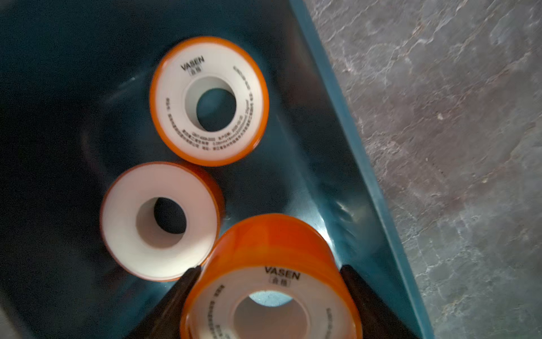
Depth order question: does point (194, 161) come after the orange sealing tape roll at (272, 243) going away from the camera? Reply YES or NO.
YES
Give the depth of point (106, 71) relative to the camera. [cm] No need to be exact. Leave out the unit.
11
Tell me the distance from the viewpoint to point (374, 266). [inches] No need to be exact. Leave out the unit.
4
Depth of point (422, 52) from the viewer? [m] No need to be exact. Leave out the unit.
0.14
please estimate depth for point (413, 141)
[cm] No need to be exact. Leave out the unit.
15
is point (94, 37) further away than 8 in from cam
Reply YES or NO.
NO
